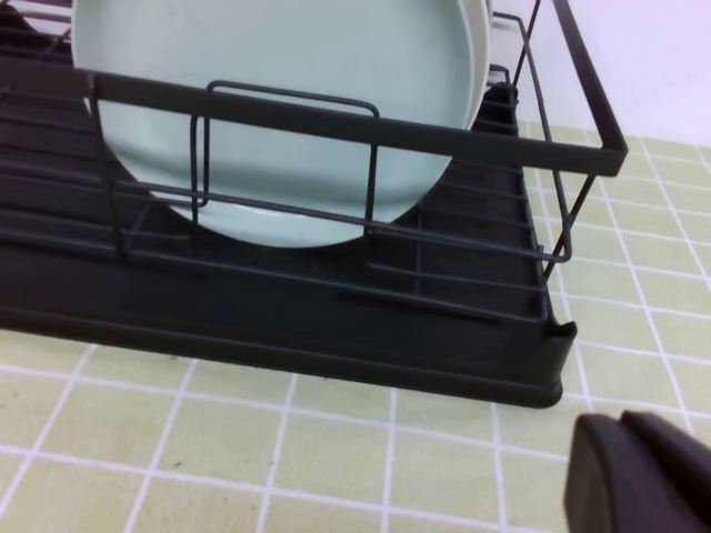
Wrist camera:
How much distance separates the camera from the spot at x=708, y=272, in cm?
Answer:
About 43.1 cm.
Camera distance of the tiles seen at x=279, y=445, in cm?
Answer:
About 29.2 cm from the camera.
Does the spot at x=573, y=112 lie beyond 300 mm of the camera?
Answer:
Yep.
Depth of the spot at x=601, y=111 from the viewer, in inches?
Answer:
That's 11.8 in.
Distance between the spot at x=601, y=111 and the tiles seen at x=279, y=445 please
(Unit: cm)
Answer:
roughly 20.3 cm
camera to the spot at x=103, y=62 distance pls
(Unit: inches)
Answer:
Looks like 13.4 in.
